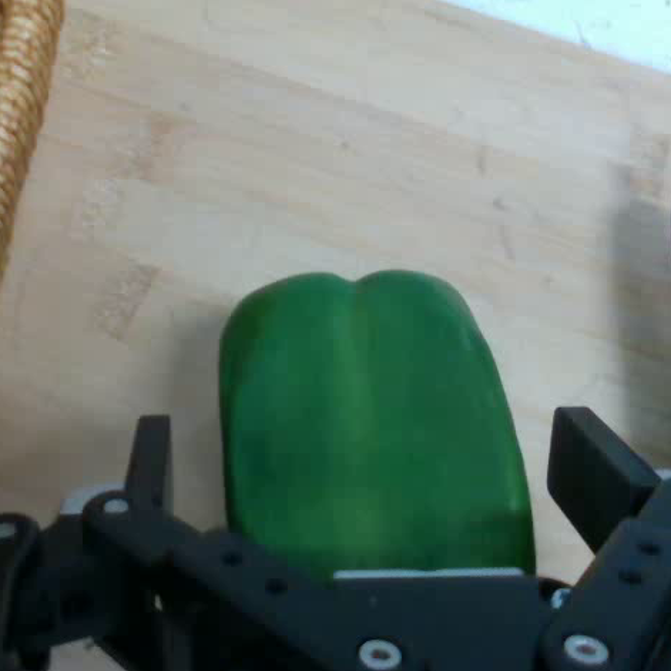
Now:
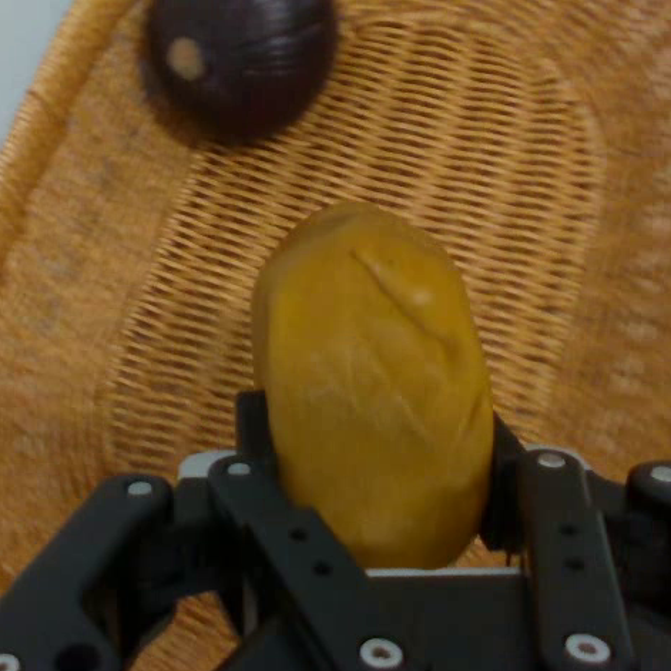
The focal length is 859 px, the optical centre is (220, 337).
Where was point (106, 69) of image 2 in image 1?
out of view
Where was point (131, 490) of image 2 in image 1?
on the gripper
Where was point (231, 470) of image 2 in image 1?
on the gripper
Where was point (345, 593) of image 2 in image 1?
on the gripper
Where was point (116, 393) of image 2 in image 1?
out of view
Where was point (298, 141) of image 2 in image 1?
out of view
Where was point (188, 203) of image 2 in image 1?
out of view
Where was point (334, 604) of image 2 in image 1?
on the gripper
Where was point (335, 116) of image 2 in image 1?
out of view
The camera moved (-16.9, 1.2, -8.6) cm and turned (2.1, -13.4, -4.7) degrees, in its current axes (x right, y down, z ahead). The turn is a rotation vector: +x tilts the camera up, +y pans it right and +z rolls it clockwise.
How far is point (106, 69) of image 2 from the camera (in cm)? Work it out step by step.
Same point in image 1: out of view, so can't triangulate
Depth by eye ≈ 36.4 cm
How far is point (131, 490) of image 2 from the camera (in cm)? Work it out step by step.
Same point in image 1: it moves with the camera, so can't triangulate
Depth by eye ≈ 14.3 cm
